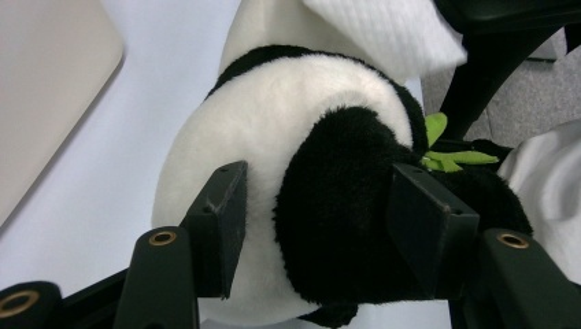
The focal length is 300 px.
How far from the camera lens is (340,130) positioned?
0.367 feet

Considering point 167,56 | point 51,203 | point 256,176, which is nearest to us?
point 256,176

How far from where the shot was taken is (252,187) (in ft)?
0.324

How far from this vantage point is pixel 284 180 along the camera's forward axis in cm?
10.7

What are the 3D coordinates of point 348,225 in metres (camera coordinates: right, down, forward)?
(0.019, 0.020, 0.099)

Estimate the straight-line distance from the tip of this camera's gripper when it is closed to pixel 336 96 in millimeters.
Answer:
34

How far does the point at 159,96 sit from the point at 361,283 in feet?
0.797

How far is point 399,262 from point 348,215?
2.1 cm

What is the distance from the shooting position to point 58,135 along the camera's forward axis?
9.27 inches

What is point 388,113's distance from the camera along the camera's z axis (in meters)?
0.121

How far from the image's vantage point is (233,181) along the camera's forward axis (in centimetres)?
8.4

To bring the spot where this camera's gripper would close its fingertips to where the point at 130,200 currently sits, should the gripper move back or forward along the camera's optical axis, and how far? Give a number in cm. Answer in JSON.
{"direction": "forward", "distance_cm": 11.8}

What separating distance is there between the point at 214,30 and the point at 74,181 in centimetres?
18.8

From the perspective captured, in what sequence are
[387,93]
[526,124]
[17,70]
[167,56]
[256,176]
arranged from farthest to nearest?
[526,124] → [167,56] → [17,70] → [387,93] → [256,176]

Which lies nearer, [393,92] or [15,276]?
[393,92]

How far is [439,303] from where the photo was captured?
203 millimetres

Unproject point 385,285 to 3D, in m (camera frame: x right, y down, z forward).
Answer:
(0.030, 0.038, 0.093)

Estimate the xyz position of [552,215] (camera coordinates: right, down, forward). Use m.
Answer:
(0.223, 0.044, 0.252)

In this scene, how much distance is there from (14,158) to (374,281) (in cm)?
25.0

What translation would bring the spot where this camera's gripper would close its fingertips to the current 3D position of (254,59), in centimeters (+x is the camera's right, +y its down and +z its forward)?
(-2.6, -5.3, 1.7)

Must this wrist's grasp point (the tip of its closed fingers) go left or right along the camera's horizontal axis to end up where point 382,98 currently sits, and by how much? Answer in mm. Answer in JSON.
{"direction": "right", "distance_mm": 28}

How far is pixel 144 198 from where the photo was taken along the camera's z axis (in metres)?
0.233

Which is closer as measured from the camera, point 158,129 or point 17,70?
point 17,70

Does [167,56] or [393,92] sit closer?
[393,92]

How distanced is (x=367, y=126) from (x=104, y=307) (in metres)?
0.096

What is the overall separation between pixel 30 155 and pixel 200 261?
22.8 centimetres

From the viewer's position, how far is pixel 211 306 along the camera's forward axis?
11.3cm
